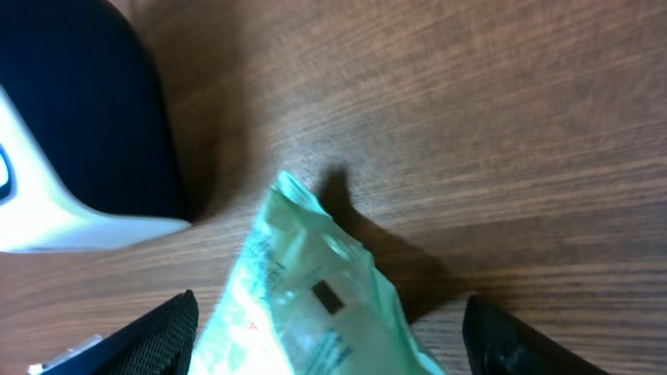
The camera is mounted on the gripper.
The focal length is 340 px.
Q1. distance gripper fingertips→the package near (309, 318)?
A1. about 1.2 cm

